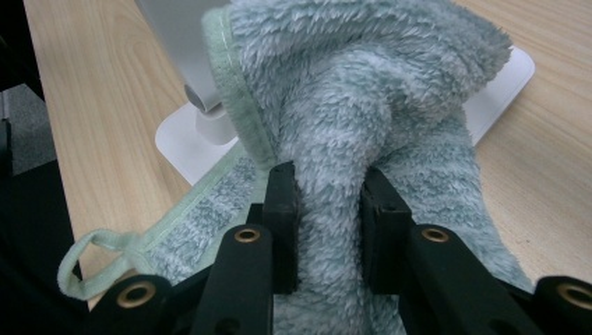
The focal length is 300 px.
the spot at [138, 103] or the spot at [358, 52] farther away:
The spot at [138, 103].
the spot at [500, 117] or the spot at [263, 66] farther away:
The spot at [500, 117].
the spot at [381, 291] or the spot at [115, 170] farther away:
The spot at [115, 170].
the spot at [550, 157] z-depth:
13.9cm.
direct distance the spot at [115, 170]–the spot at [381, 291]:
15.1cm.
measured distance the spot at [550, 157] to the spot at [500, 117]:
2.9cm.
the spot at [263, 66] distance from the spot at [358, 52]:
3.0cm.
